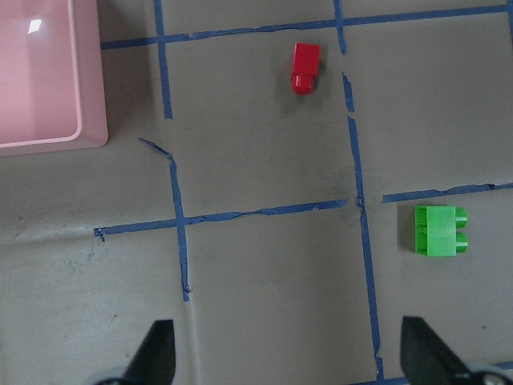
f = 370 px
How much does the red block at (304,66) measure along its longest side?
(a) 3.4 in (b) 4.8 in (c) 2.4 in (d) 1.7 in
c
